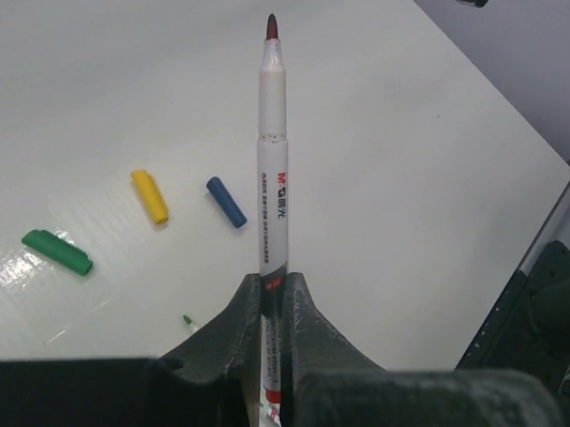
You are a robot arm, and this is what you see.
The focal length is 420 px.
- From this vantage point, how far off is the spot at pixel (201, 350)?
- 8.1 cm.
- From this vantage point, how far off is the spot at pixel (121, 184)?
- 30.3 cm.
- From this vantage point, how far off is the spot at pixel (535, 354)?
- 36.5 cm.
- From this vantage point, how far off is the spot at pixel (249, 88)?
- 38.4 cm.
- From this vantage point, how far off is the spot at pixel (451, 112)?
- 48.3 cm.
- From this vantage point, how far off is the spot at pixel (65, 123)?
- 30.7 cm.
